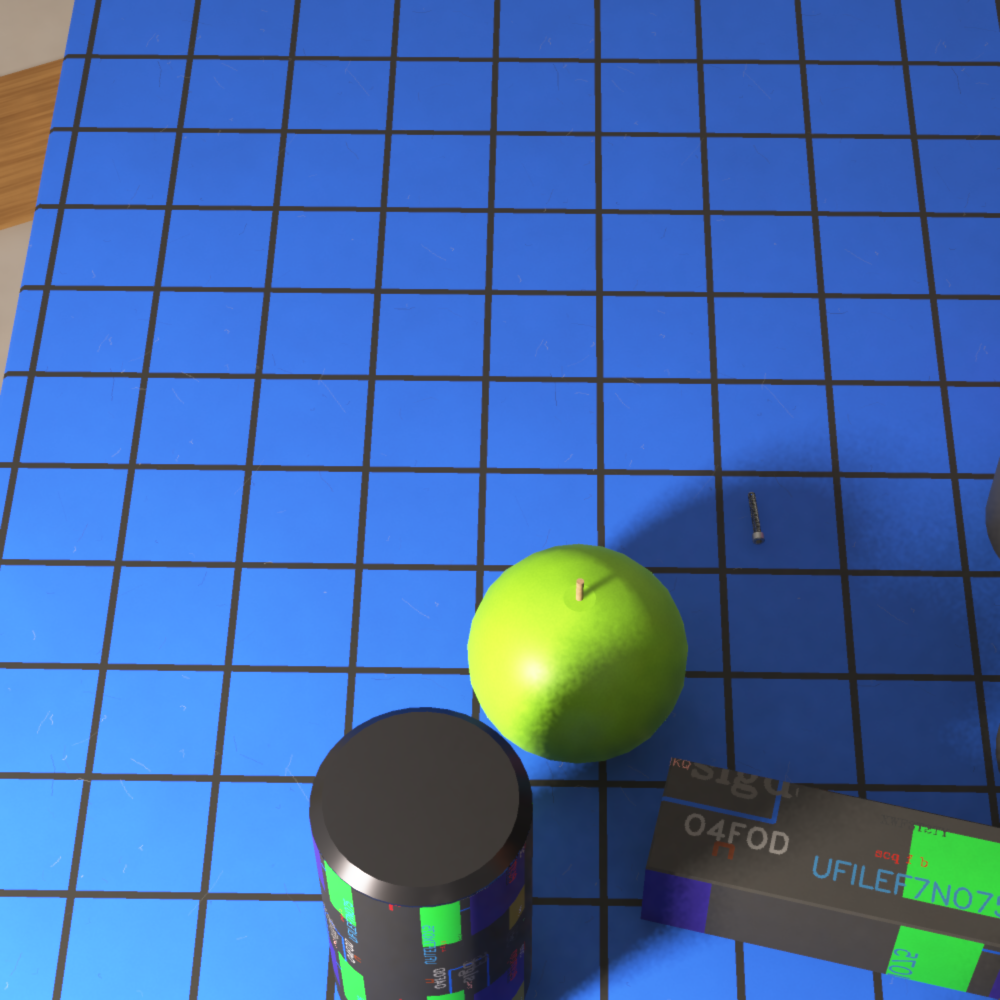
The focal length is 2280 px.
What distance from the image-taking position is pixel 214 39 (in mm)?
1032

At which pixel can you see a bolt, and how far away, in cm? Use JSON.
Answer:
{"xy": [755, 520], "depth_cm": 87.0}

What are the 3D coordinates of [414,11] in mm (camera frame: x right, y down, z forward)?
(-39, -223, 1042)

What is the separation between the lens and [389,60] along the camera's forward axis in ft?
3.357

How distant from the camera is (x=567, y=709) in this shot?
2.508 feet

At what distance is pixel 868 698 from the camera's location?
82.8 centimetres

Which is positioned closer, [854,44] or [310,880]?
[310,880]

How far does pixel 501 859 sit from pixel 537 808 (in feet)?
0.476

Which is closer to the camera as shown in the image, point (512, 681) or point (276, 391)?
point (512, 681)

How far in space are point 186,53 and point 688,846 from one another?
1.529 feet

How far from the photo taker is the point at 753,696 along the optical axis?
82.9 centimetres

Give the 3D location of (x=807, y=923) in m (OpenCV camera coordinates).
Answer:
(0.101, 0.139, 0.749)

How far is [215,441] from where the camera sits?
899 millimetres

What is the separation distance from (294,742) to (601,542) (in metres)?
0.142

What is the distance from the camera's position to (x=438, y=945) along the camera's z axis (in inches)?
26.56

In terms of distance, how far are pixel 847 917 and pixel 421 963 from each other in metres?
0.147

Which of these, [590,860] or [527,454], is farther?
[527,454]

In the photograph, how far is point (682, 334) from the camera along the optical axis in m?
0.929
